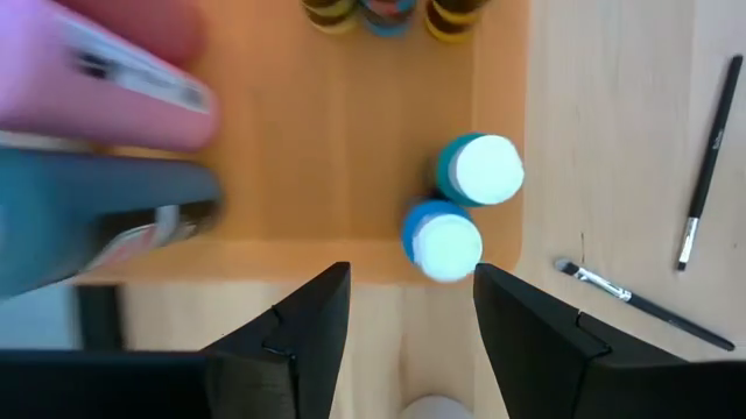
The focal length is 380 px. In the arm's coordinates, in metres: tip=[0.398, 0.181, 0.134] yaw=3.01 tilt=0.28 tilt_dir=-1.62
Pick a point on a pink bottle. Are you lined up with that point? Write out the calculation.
Pink bottle: pixel (89, 89)
Where the gripper would land: (402, 247)
Error right in the image ≈ -0.112 m
Error up in the image ≈ 0.062 m
Image right, in the arm's axes = (cos(yaw), sin(yaw)) = (cos(3.01), sin(3.01)) = (-0.991, 0.131)
Image up, in the arm's axes = (-sin(yaw), cos(yaw)) = (-0.131, -0.991)
Move = error right × image right + error up × image up = -0.112 × (-0.991, 0.131) + 0.062 × (-0.131, -0.991) = (0.103, -0.076) m
Goal = tip + move = (0.398, 0.181) + (0.103, -0.076) = (0.501, 0.105) m
Length of the move = √(0.103² + (-0.076)²) = 0.128 m
Lined up (within 0.02 m)? 0.128 ≥ 0.02, so no
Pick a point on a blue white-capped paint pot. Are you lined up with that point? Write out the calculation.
Blue white-capped paint pot: pixel (441, 238)
Where the gripper would land: (402, 247)
Error right in the image ≈ 0.014 m
Error up in the image ≈ 0.007 m
Image right, in the arm's axes = (cos(yaw), sin(yaw)) = (cos(3.01), sin(3.01)) = (-0.991, 0.131)
Image up, in the arm's axes = (-sin(yaw), cos(yaw)) = (-0.131, -0.991)
Move = error right × image right + error up × image up = 0.014 × (-0.991, 0.131) + 0.007 × (-0.131, -0.991) = (-0.015, -0.005) m
Goal = tip + move = (0.398, 0.181) + (-0.015, -0.005) = (0.383, 0.176) m
Length of the move = √((-0.015)² + (-0.005)²) = 0.016 m
Lined up (within 0.02 m)? 0.016 < 0.02, so yes
